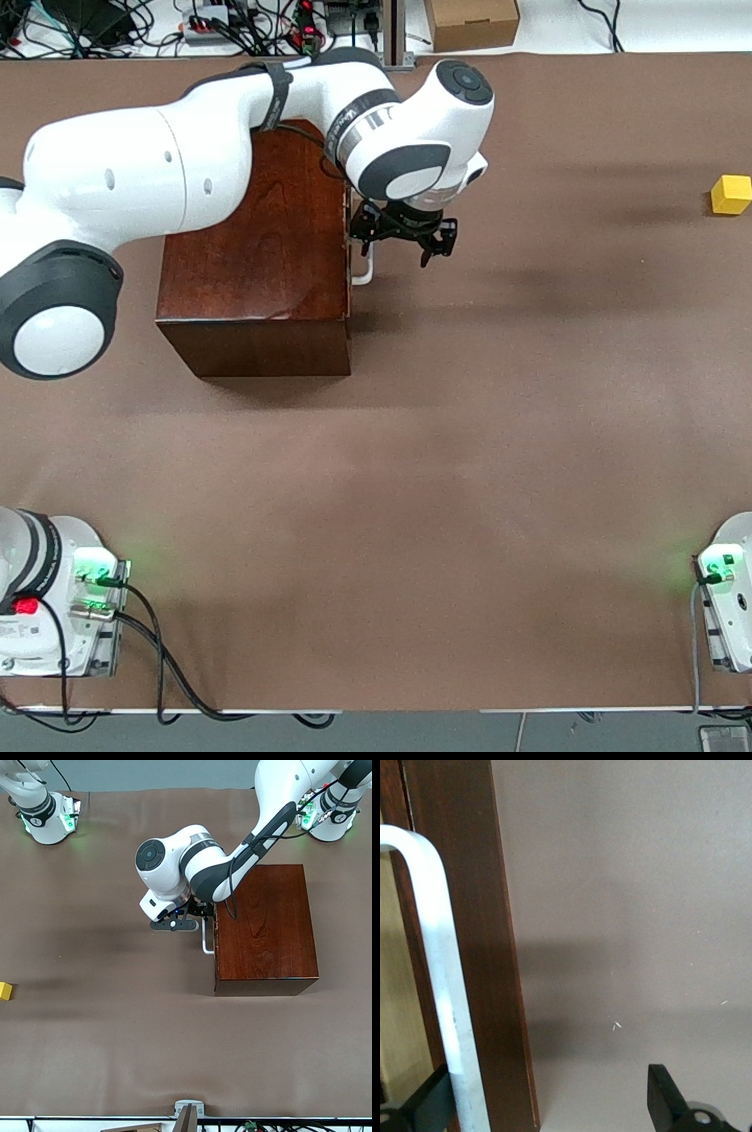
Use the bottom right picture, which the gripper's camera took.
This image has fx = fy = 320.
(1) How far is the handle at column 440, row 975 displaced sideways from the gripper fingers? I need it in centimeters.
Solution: Left by 4.2 centimeters.
